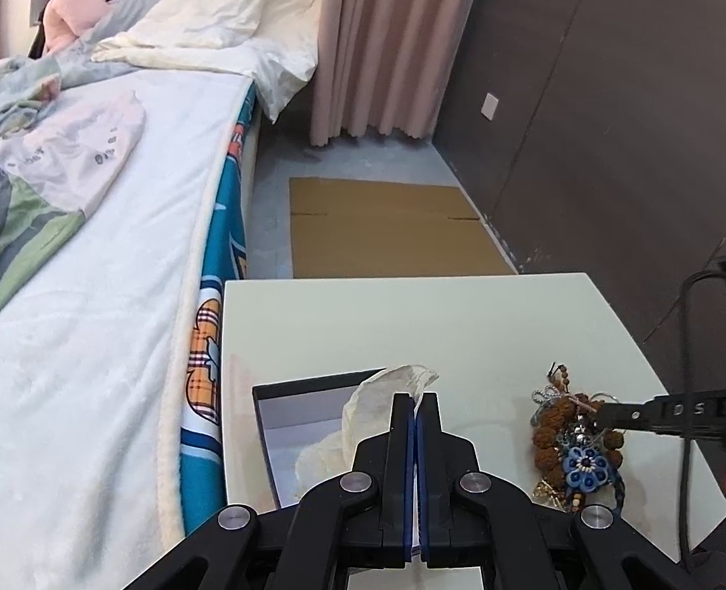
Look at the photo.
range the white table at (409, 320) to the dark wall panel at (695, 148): 28.3 inches
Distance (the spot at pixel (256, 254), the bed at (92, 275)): 29.6 inches
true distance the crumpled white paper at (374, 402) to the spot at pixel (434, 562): 3.1 inches
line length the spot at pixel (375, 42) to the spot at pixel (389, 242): 33.4 inches
